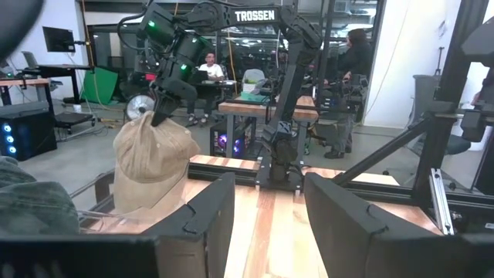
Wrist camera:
Query: How is the hat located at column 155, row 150 positioned relative to the camera? Give its x, y, z in mm, where the axes are x right, y down, z forward.
Result: (-175, 17, 469)
